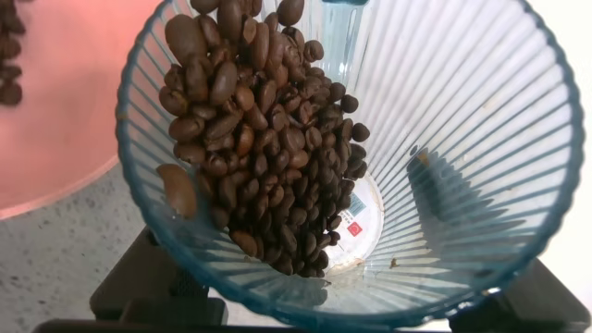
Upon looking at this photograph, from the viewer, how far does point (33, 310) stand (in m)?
0.16

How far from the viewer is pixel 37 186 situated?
107 millimetres

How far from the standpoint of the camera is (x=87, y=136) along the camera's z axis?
131 mm

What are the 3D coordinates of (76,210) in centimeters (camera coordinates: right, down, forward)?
(-12.5, 2.3, 17.1)

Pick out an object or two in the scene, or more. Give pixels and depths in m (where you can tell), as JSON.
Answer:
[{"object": "pink bowl", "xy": [65, 120], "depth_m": 0.137}, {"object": "cup", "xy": [463, 138]}]

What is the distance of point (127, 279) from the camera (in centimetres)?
7.0

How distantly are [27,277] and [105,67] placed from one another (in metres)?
0.12

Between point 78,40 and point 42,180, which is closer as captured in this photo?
point 42,180

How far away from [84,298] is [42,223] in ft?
0.18

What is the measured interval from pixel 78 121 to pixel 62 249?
0.08 meters

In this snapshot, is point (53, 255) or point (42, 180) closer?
point (42, 180)

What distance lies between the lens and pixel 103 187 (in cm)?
18.4

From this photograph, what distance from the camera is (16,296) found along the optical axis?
0.15m

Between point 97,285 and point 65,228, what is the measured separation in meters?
0.04

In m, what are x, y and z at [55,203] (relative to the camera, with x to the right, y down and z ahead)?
(-0.130, 0.019, 0.162)

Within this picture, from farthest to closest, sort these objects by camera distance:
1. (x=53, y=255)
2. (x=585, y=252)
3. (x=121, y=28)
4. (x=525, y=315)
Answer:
(x=585, y=252)
(x=53, y=255)
(x=121, y=28)
(x=525, y=315)

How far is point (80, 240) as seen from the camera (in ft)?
0.57

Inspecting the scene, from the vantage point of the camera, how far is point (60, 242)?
0.541 ft
